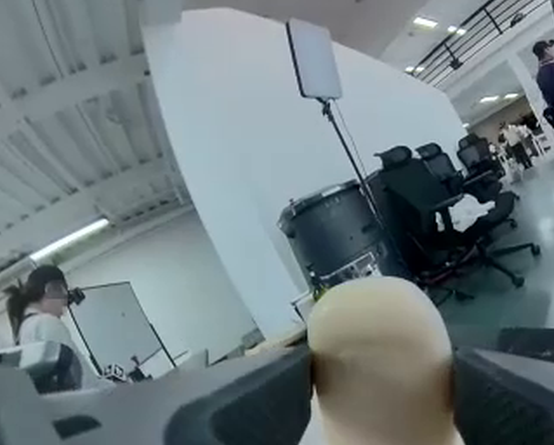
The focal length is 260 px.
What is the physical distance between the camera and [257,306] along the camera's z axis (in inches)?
58.49

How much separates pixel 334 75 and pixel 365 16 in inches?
256.92

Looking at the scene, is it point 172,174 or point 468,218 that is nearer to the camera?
point 468,218

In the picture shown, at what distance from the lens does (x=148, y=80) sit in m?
2.082

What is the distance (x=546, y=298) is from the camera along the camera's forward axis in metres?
0.800

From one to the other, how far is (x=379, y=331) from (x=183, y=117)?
66.49 inches

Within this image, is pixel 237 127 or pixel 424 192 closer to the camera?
pixel 424 192

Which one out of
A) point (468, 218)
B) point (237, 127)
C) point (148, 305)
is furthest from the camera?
point (148, 305)

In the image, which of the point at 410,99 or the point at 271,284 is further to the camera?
the point at 410,99

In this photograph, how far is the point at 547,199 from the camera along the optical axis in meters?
1.779

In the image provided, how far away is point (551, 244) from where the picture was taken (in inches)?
44.22

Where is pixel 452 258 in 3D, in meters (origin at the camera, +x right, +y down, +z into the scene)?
(1.432, 0.312, 1.831)

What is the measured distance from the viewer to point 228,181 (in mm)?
1513

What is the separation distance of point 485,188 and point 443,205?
92.4 centimetres

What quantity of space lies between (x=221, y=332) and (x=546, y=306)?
4561mm

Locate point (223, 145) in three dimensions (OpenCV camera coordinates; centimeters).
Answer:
(-32.2, -43.8, 155.7)

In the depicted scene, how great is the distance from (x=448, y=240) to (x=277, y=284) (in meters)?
1.101

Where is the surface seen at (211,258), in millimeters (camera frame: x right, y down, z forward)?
(-1164, 612, 4809)

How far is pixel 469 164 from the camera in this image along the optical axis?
3.124 m

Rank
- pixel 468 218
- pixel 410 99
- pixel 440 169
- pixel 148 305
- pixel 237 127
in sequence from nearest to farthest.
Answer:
pixel 468 218 < pixel 237 127 < pixel 440 169 < pixel 410 99 < pixel 148 305

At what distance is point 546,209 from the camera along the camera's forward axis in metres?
1.617

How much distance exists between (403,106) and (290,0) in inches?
161.32

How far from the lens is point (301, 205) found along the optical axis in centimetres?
163.4
